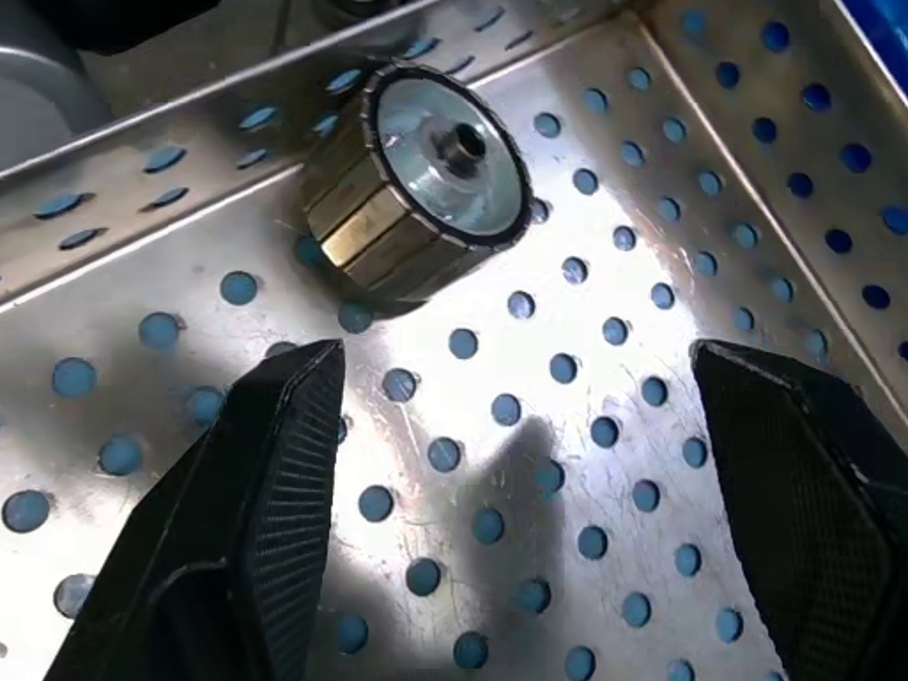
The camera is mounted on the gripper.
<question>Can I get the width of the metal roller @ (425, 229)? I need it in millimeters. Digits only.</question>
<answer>42</answer>
